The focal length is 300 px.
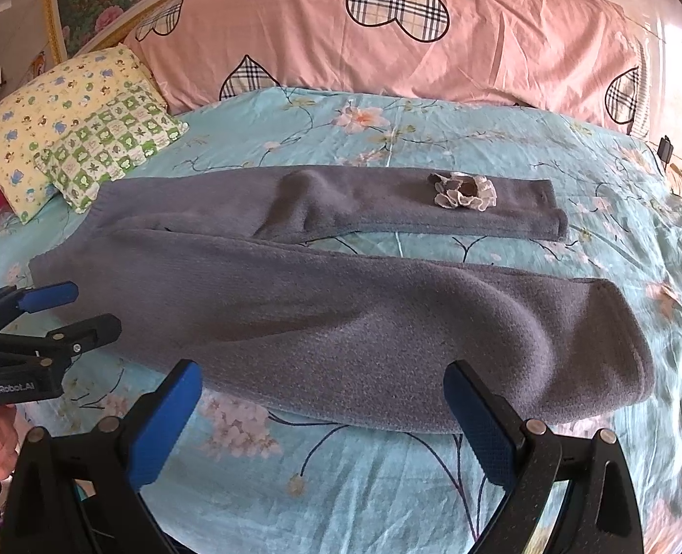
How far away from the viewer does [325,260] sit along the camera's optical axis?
216 mm

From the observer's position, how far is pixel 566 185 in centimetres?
27.7

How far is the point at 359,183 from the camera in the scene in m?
0.324

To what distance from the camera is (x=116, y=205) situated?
35.4 cm

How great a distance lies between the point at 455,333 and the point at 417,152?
288 millimetres

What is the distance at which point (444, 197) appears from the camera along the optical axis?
25.8cm

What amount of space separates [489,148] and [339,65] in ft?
1.170

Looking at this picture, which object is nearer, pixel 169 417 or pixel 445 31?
pixel 169 417

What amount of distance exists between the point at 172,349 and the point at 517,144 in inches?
19.08

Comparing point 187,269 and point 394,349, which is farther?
point 187,269

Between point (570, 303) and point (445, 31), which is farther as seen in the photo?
point (445, 31)

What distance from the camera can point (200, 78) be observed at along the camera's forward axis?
1.804 ft

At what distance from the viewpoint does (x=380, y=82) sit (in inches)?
20.23

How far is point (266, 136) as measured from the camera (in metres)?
0.484

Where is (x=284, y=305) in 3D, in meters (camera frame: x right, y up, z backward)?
(-0.038, -0.019, -0.203)

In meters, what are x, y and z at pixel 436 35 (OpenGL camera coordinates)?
(0.196, 0.470, -0.426)

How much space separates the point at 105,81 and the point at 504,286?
0.894 m

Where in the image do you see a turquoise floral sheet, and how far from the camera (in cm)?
[325, 482], 12.0 cm
